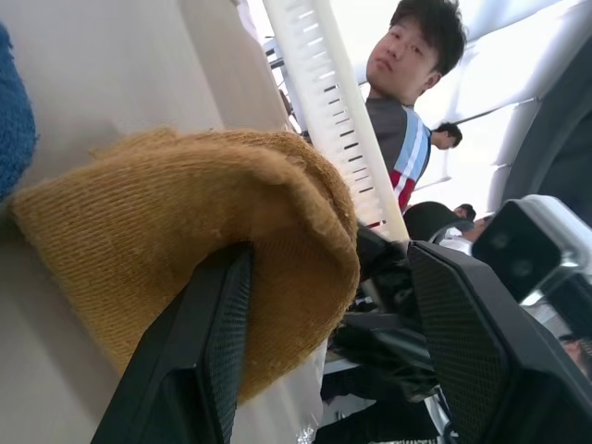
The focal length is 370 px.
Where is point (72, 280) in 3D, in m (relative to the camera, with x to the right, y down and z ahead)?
(-0.052, 0.013, 0.083)

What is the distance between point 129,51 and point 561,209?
212mm

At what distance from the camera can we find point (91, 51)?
0.139 meters

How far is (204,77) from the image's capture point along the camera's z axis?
0.868ft

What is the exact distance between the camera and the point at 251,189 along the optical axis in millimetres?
88

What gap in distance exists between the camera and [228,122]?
285 mm

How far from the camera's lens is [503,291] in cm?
7.1

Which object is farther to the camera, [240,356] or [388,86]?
[388,86]

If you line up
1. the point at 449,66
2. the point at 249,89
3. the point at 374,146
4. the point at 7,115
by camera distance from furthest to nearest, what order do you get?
the point at 449,66 > the point at 249,89 > the point at 374,146 > the point at 7,115

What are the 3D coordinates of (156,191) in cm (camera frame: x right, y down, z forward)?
(-3.2, -0.7, 8.1)

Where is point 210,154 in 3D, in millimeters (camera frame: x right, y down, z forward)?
(-20, -16, 82)

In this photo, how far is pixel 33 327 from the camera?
0.259 ft

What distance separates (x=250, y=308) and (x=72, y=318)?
4.4cm

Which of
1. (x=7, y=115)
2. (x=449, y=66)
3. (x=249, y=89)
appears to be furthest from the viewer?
(x=449, y=66)

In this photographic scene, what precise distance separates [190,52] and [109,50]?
0.107 m

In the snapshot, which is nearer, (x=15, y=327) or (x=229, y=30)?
(x=15, y=327)

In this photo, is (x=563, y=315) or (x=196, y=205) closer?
(x=196, y=205)

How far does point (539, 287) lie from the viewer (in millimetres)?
157

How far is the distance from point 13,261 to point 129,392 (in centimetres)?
4.4

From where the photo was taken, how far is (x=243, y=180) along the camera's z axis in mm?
86

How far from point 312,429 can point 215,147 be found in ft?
0.664

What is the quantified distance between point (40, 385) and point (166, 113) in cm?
14.1

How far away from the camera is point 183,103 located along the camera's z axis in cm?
20.9
